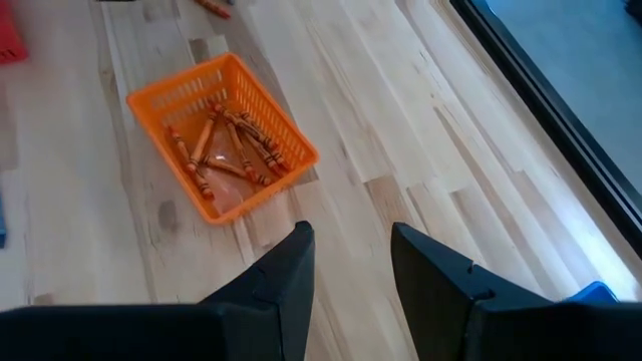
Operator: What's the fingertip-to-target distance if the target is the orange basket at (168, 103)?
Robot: Roughly 28.8 cm
